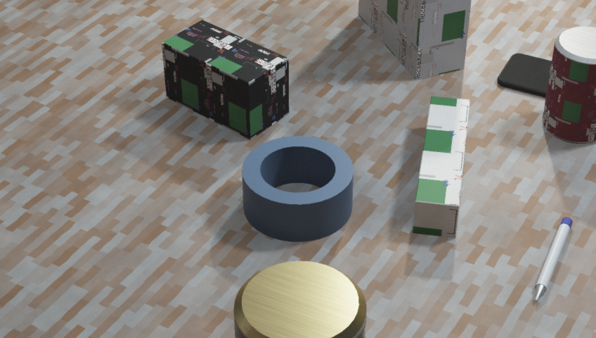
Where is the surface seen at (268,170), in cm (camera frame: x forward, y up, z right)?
(114.7, -0.2, -3.0)

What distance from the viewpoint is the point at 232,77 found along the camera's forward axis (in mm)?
1203

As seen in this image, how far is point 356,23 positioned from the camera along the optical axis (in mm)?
1437

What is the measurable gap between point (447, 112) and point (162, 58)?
1.233 ft

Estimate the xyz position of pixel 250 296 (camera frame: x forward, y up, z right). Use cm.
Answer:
(55.3, -6.3, -2.4)

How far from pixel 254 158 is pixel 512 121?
32.1 cm

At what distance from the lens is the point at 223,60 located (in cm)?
122.4

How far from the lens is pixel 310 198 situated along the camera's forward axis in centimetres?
108.0

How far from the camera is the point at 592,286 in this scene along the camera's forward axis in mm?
1050

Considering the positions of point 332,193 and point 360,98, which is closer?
point 332,193

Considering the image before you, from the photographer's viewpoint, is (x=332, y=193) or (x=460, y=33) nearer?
(x=332, y=193)

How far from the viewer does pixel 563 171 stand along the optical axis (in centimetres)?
119.1

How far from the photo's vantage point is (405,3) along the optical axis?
1309 mm

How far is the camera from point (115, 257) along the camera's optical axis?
3.557 ft

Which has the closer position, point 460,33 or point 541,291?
point 541,291

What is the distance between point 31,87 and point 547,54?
0.63 m

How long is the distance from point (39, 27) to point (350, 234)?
0.56 meters

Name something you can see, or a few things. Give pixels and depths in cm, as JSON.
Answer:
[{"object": "box", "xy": [441, 167], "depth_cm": 112.7}]
